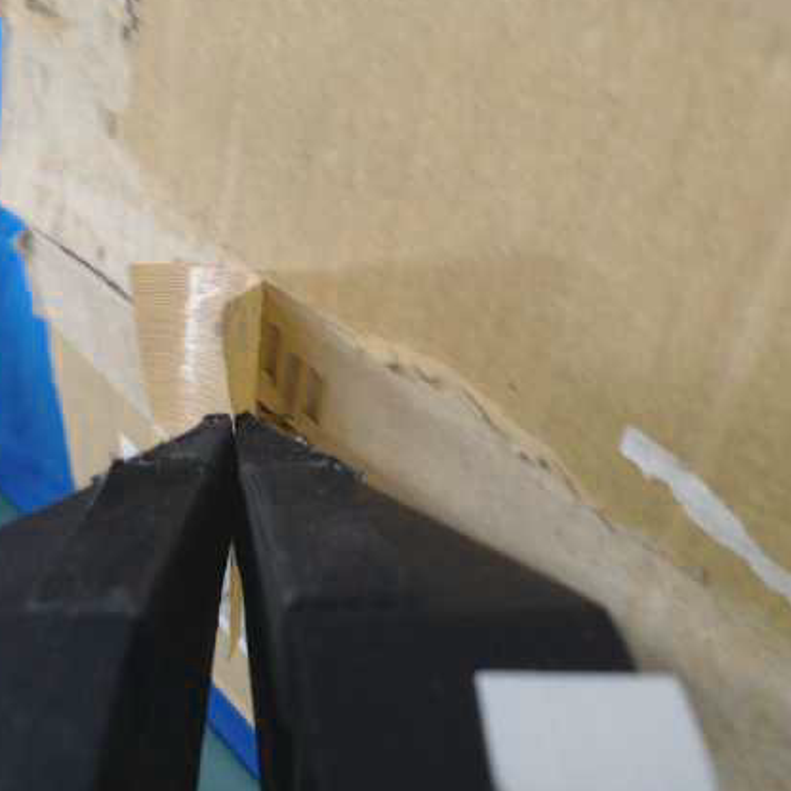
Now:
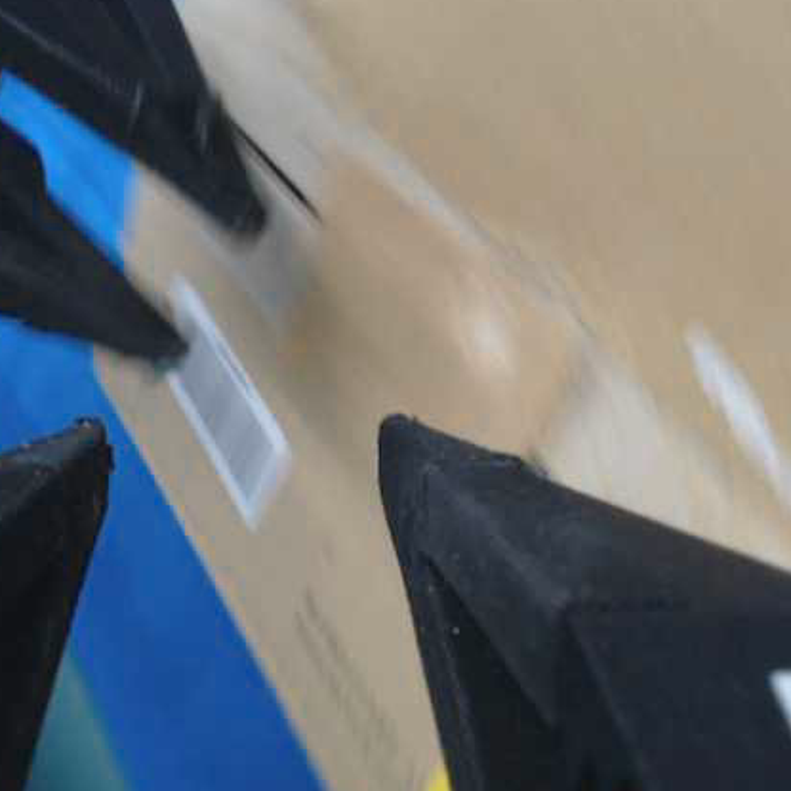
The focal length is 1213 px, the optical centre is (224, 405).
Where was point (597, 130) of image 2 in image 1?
[397, 175]
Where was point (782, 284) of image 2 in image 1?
[682, 326]
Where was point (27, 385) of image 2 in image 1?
hidden
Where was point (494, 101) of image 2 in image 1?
[282, 171]
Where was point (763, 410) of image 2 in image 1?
[725, 502]
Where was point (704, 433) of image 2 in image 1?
[666, 543]
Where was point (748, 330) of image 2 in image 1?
[665, 396]
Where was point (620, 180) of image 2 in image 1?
[444, 231]
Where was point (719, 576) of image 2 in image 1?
on the gripper
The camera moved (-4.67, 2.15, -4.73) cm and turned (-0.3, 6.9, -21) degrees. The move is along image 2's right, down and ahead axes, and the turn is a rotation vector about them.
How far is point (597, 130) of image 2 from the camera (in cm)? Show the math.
Same point in image 1: (397, 175)
Lens distortion: small
Corrected for the turn = (397, 175) rotated by (0.3, -6.9, 21) degrees = (324, 222)
Disparity in x = 324 - 597 = -273 px
Pixels from centre = 324 - 224 = 100 px
Depth = (focal length × move right - pixels from centre × move ahead) / disparity = (1213 × (-4.67) - 100 × (-4.73)) / (-273) = (-5664.71 - (-473)) / (-273) = -5191.71 / (-273) = 19.0 cm
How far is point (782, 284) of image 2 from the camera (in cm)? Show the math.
Same point in image 1: (682, 326)
Lens distortion: small
Corrected for the turn = (682, 326) rotated by (0.3, -6.9, 21) degrees = (524, 460)
Disparity in x = 524 - 782 = -258 px
Pixels from centre = 524 - 224 = 300 px
Depth = (focal length × move right - pixels from centre × move ahead) / disparity = (1213 × (-4.67) - 300 × (-4.73)) / (-258) = (-5664.71 - (-1419)) / (-258) = -4245.71 / (-258) = 16.5 cm
